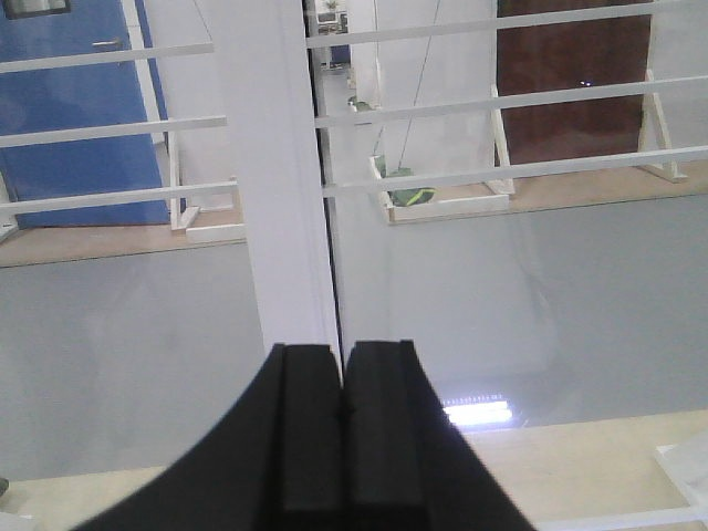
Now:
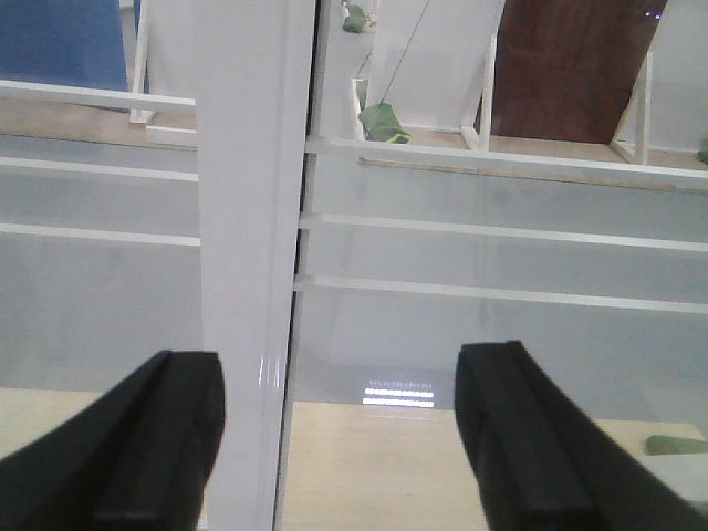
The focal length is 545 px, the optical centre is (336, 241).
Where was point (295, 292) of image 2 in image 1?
[327, 198]
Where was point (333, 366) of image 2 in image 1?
[379, 285]
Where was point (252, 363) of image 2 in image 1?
[300, 281]
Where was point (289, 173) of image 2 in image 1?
[298, 68]
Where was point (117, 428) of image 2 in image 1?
on the gripper
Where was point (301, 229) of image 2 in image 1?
[320, 128]
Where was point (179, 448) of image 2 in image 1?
on the gripper
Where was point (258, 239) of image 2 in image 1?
[283, 142]
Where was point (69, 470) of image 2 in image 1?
on the gripper
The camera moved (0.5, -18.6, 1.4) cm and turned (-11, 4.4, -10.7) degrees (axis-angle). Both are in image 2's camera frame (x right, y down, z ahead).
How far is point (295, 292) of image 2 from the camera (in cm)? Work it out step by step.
Same point in image 1: (327, 198)
Lens distortion: small
Corrected for the turn = (327, 198) rotated by (11, -4.4, 10.7) degrees = (303, 85)
Shift in y = 85 − 292 = -207 px
Pixels from centre = 85 − 241 = -156 px
Depth = (focal length × move down − pixels from centre × move ahead) / shift = (545 × (-18.6) − (-156) × 1.4) / (-207) = (-10137 − (-218.4)) / (-207) = -9918.6 / (-207) = 47.9 cm
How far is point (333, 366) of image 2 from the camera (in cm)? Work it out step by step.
Same point in image 1: (379, 285)
Lens distortion: small
Corrected for the turn = (379, 285) rotated by (11, -4.4, 10.7) degrees = (338, 184)
Shift in y = 184 − 366 = -182 px
Pixels from centre = 184 − 241 = -57 px
Depth = (focal length × move down − pixels from centre × move ahead) / shift = (545 × (-18.6) − (-57) × 1.4) / (-182) = (-10137 − (-79.8)) / (-182) = -10057.2 / (-182) = 55.3 cm
